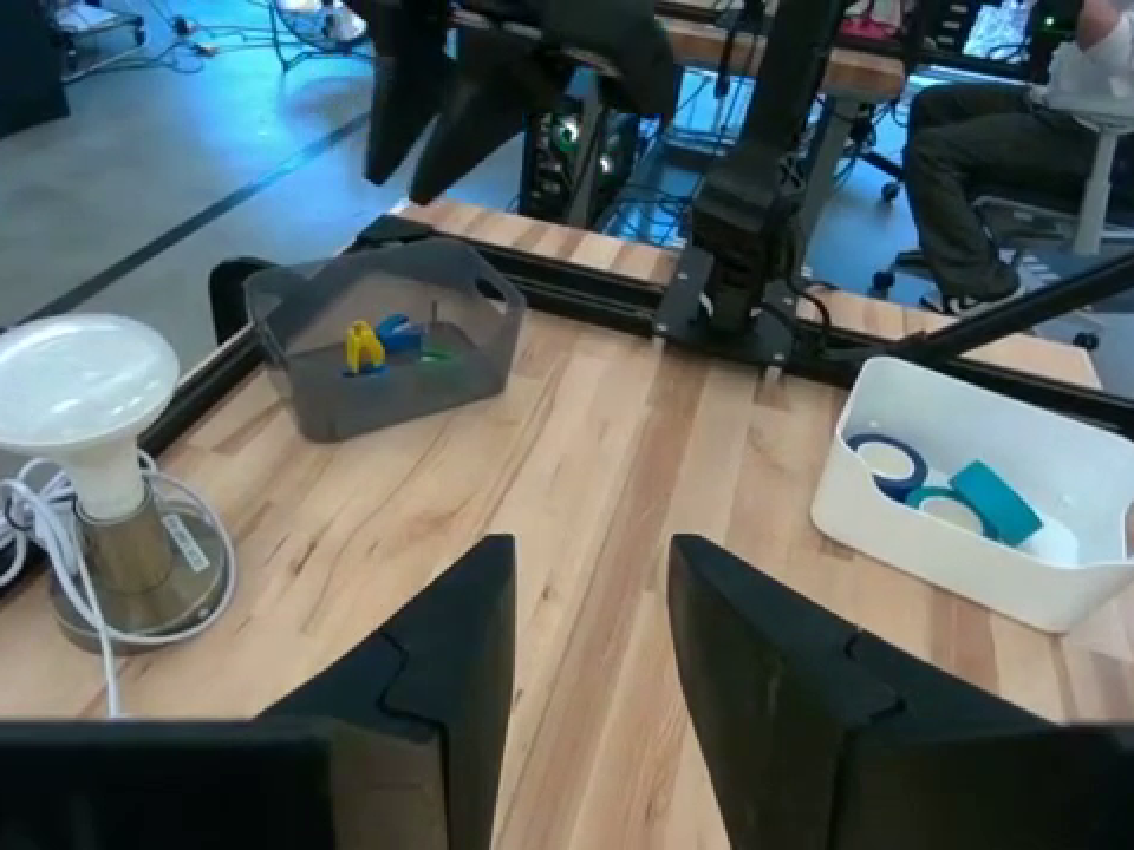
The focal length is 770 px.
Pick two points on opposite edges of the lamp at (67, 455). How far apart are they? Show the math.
Real size ≈ 18.0 cm
Edges: (30, 325), (124, 649)
Apparent size = √((124 - 30)² + (649 - 325)²) = 337 px
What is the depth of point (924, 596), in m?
0.514
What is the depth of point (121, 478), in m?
0.388
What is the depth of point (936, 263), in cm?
206.8
